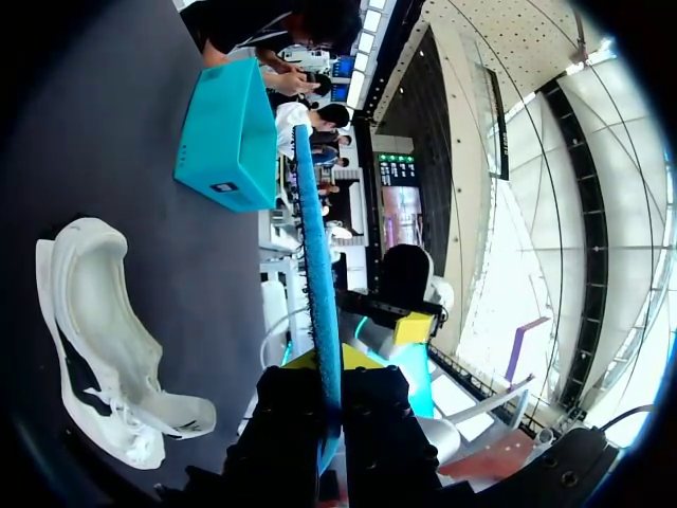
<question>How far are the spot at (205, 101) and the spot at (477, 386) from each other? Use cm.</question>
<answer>579.3 centimetres</answer>
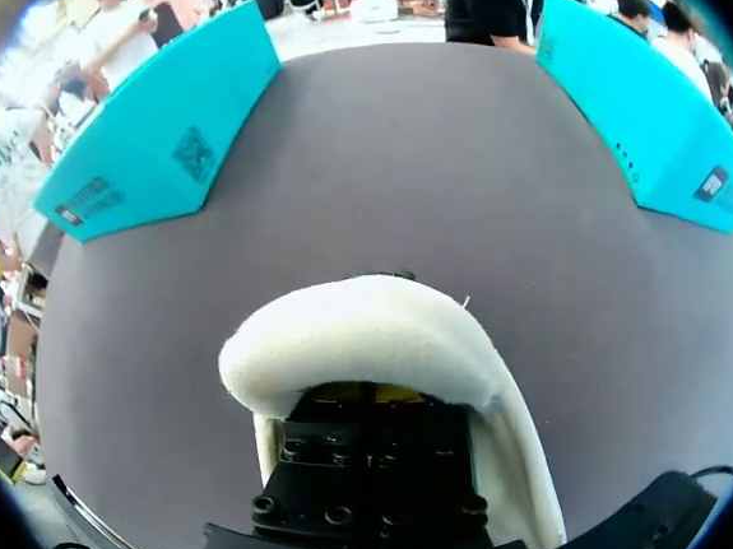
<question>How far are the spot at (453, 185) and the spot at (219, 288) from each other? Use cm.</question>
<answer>18.3 centimetres</answer>
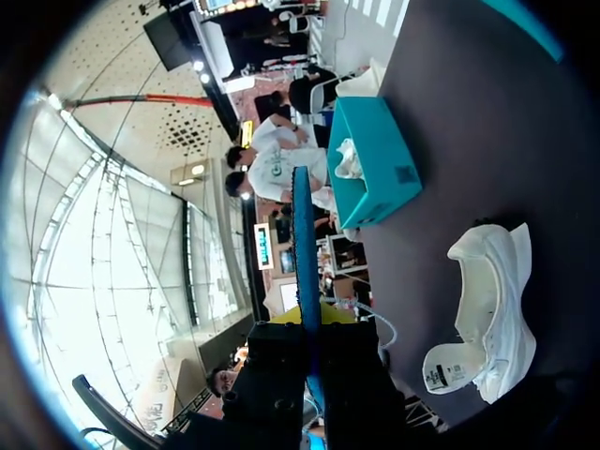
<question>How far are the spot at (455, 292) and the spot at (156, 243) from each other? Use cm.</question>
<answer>638.3 centimetres</answer>
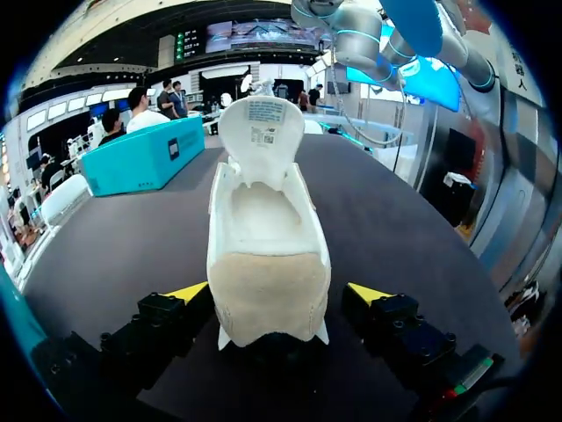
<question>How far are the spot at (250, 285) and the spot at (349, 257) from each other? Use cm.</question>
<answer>17.9 centimetres</answer>
